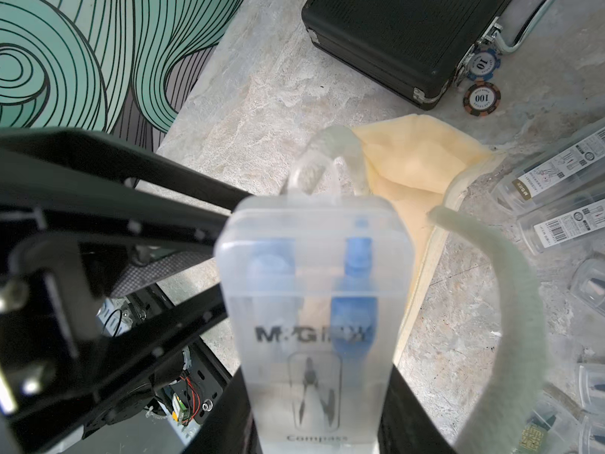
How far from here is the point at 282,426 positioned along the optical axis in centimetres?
7.4

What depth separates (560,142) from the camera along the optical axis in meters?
0.274

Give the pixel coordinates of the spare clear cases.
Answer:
[579, 164]

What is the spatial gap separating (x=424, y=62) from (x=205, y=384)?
1.610 feet

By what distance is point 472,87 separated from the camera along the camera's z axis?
1.022 ft

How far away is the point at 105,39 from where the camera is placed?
385 mm

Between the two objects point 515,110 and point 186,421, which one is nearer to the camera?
point 515,110

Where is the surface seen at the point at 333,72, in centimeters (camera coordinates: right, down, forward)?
(4.6, -21.2, 37.0)

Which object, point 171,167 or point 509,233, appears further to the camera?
point 509,233

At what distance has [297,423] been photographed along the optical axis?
2.87 inches

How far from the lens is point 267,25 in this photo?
1.367ft

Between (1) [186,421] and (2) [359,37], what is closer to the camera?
(2) [359,37]

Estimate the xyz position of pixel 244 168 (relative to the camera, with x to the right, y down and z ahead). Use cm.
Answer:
(-9.1, -8.6, 40.8)

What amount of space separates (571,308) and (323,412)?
0.335 meters

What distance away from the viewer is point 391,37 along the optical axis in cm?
29.0

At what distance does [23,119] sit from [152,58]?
0.651ft

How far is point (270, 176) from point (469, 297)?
30.2 cm

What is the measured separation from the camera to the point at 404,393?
0.074m

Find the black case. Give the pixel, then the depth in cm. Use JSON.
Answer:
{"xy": [387, 42], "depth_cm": 29.1}
